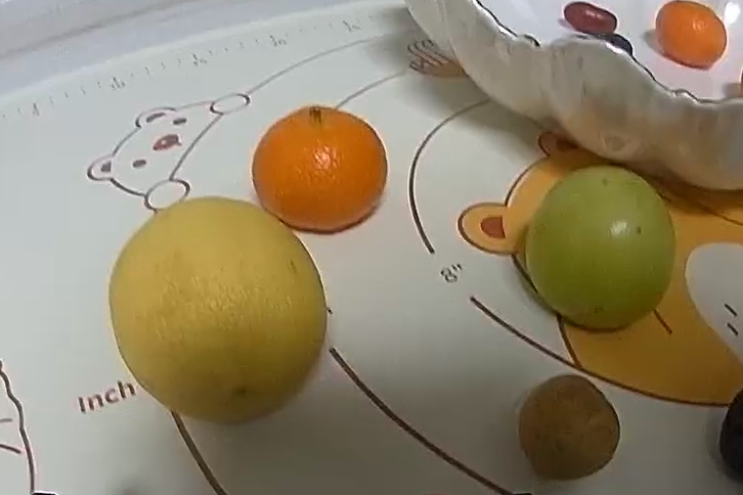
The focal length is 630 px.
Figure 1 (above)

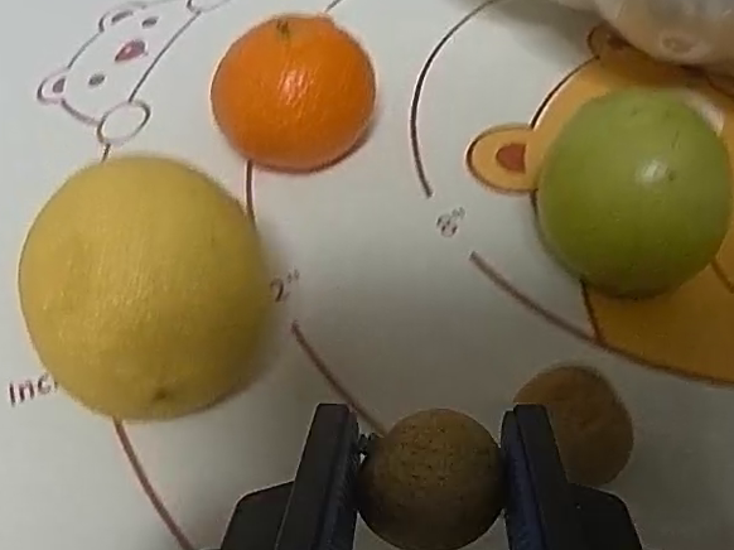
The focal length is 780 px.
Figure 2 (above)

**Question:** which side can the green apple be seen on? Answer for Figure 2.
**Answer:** Right.

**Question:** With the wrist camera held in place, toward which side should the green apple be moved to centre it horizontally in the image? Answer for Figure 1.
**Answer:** Left.

